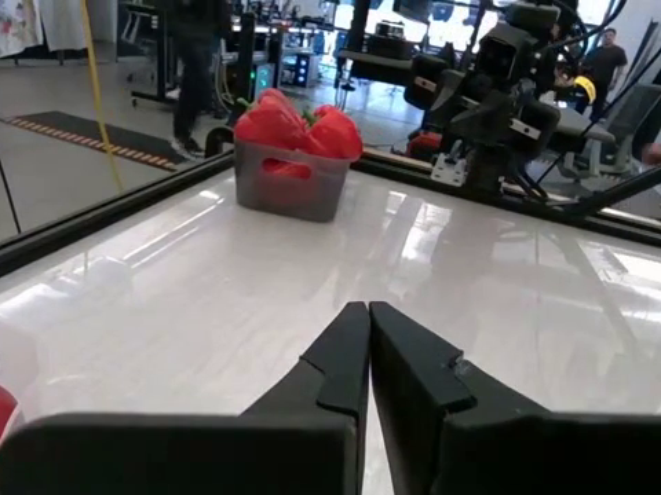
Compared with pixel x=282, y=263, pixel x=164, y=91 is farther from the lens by 158.6 inches.
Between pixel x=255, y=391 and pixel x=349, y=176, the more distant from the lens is pixel x=349, y=176.
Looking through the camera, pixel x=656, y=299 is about 20.2 inches away.
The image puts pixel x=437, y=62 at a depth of 21.9 inches.
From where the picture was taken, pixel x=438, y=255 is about 20.8 inches away.
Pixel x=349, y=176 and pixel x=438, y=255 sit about 10.3 inches from each other.
